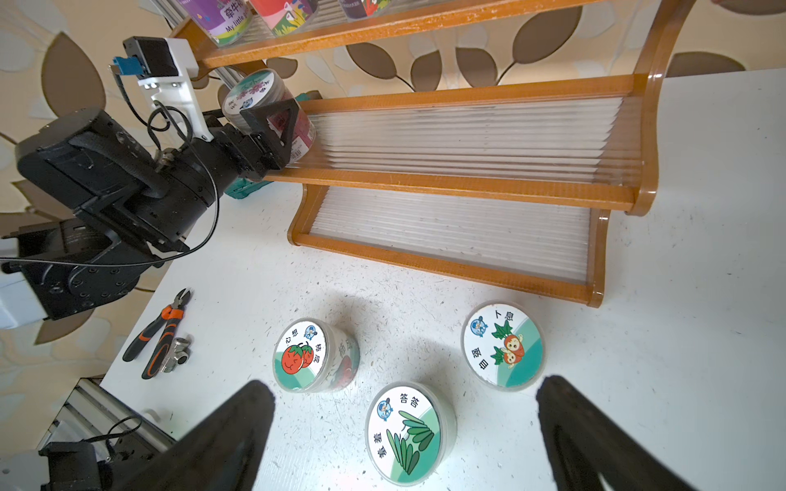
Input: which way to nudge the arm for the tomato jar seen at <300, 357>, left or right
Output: left
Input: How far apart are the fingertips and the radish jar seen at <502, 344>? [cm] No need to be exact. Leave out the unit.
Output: 21
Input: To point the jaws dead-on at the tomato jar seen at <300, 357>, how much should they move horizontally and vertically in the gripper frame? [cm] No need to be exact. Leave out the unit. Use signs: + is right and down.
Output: [-13, 19]
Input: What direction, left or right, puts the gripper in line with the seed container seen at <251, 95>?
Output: left
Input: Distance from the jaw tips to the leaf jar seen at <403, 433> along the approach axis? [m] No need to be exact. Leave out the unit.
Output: 0.10
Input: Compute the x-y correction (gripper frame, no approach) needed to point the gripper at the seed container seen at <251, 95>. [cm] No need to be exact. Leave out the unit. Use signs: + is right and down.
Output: [-19, -9]
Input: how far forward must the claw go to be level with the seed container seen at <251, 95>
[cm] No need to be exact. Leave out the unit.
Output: 32
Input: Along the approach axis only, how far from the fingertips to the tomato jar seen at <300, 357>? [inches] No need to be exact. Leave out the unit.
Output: 7
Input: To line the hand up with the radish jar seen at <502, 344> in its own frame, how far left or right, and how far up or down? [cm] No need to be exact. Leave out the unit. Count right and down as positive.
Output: [10, 12]
